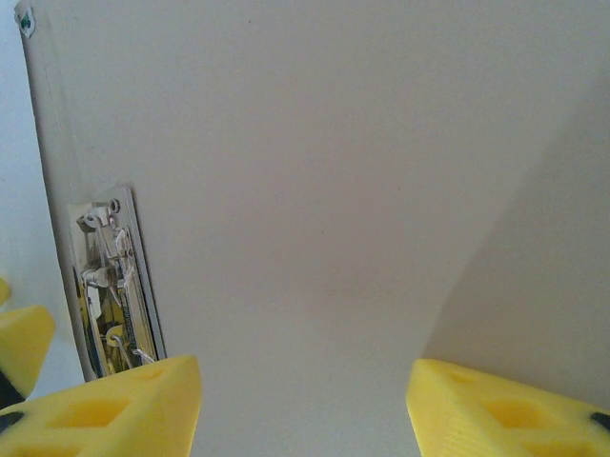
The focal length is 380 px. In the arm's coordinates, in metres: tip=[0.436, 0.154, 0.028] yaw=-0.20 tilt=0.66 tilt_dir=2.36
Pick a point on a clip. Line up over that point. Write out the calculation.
Clip: pixel (112, 287)
Going straight down, the gripper lands at: (331, 359)
Error right in the picture ≈ -0.104 m
Error up in the picture ≈ 0.008 m
Picture right, in the arm's axes = (cos(yaw), sin(yaw)) = (cos(-0.20), sin(-0.20)) = (0.980, -0.199)
Picture up, in the arm's axes = (-sin(yaw), cos(yaw)) = (0.199, 0.980)
Move = error right · picture right + error up · picture up = -0.104 · (0.980, -0.199) + 0.008 · (0.199, 0.980) = (-0.100, 0.029) m
New position = tip + move = (0.436, 0.154) + (-0.100, 0.029) = (0.336, 0.183) m
Length of the move = √((-0.100)² + 0.029²) = 0.104 m
Already lined up (within 0.02 m)? 0.104 ≥ 0.02, so no
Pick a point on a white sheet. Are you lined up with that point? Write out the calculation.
White sheet: pixel (14, 171)
Going straight down, the gripper lands at: (331, 359)
Error right in the picture ≈ -0.196 m
Error up in the picture ≈ 0.059 m
Picture right, in the arm's axes = (cos(yaw), sin(yaw)) = (cos(-0.20), sin(-0.20)) = (0.980, -0.199)
Picture up, in the arm's axes = (-sin(yaw), cos(yaw)) = (0.199, 0.980)
Move = error right · picture right + error up · picture up = -0.196 · (0.980, -0.199) + 0.059 · (0.199, 0.980) = (-0.180, 0.097) m
New position = tip + move = (0.436, 0.154) + (-0.180, 0.097) = (0.256, 0.251) m
Length of the move = √((-0.180)² + 0.097²) = 0.204 m
Lined up (within 0.02 m)? 0.204 ≥ 0.02, so no
